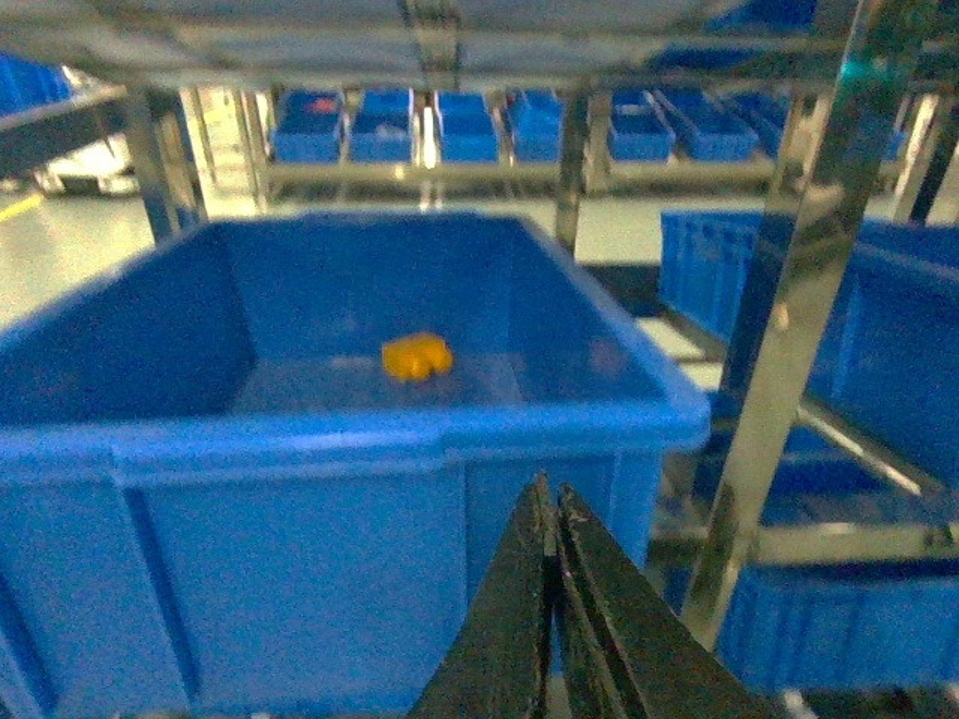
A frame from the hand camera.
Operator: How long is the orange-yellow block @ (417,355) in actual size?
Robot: 7.5 centimeters
